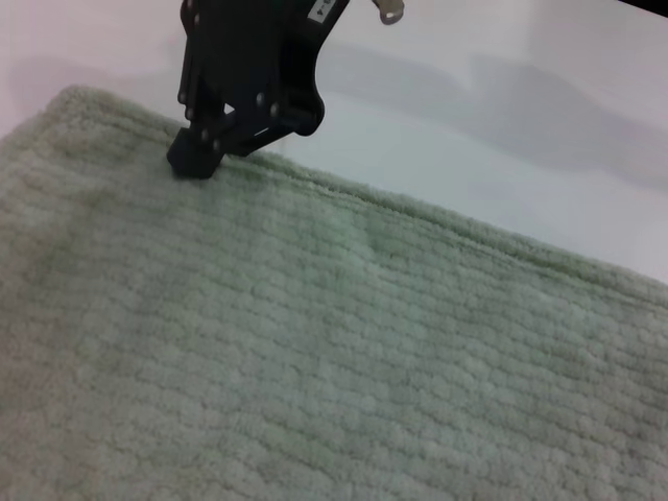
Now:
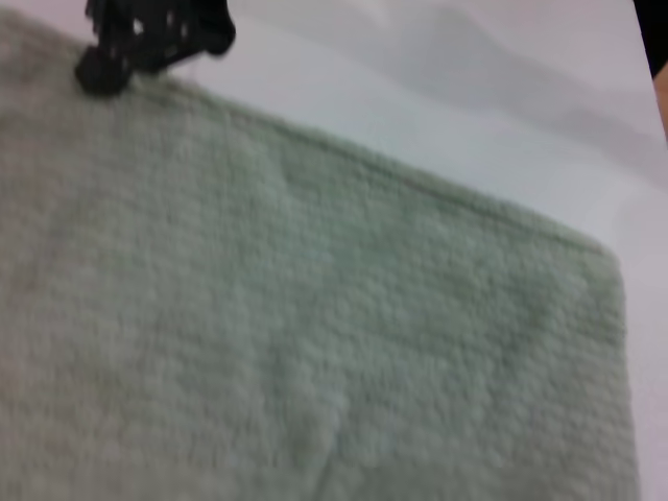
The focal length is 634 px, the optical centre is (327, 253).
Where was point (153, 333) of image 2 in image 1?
[237, 417]
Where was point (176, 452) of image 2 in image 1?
out of view
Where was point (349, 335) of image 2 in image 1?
[447, 420]
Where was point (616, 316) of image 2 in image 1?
out of view
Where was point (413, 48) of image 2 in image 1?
[502, 109]
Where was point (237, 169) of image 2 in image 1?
[322, 240]
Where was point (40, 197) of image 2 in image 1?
[127, 274]
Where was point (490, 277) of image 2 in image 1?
[604, 352]
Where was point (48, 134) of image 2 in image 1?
[137, 211]
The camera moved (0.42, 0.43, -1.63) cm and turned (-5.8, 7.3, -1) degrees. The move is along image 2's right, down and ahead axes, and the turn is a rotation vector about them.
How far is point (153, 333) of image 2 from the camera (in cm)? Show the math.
In image 1: (237, 417)
Lens distortion: small
Without the rotation = (237, 417) rotated by (5.8, -7.3, 1) degrees = (153, 351)
Shift in y = 351 − 333 = 18 px
Pixels from centre = 351 − 253 = 98 px
Depth = (focal length × move down − pixels from centre × move ahead) ÷ shift = (634 × 0.43 − 98 × (-1.63)) ÷ 18 = (272.62 − (-159.74)) ÷ 18 = 432.36 ÷ 18 = 24.0 cm
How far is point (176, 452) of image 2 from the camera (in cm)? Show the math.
In image 1: out of view, so can't triangulate
Depth by eye ≈ 22.4 cm
